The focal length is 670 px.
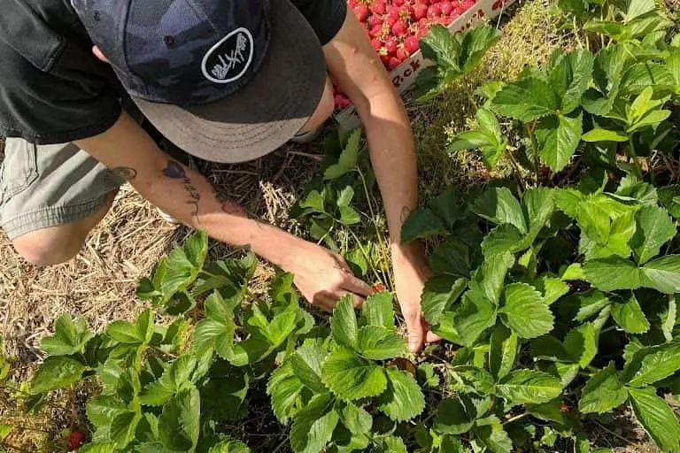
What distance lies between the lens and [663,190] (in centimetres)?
167

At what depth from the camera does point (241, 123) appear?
1609mm

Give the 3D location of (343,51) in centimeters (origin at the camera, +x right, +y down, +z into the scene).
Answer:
(1, -53, 205)

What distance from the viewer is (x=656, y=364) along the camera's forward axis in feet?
4.92

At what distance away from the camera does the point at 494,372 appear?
162cm

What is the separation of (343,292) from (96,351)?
77cm

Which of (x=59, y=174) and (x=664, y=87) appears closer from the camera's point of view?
(x=664, y=87)

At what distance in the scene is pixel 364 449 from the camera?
5.97 feet

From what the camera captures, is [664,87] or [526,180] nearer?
[664,87]

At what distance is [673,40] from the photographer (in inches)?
73.0

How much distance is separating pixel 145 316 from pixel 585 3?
1612mm

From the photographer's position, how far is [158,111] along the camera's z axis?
1.60 m

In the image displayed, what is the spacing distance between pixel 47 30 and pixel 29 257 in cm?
103

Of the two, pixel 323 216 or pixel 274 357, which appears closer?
pixel 274 357

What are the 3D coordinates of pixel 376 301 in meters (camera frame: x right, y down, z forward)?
(0.09, 0.18, 1.66)

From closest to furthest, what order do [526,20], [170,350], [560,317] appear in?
1. [560,317]
2. [170,350]
3. [526,20]

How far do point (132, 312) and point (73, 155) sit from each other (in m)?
0.70

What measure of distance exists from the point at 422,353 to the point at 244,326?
0.58m

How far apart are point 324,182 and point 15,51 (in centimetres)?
105

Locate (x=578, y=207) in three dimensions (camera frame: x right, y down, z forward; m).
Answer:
(0.57, -0.05, 1.62)

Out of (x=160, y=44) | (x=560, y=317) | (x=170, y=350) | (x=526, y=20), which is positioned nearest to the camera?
(x=160, y=44)

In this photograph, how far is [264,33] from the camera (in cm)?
154

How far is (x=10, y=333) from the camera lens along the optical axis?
2734mm
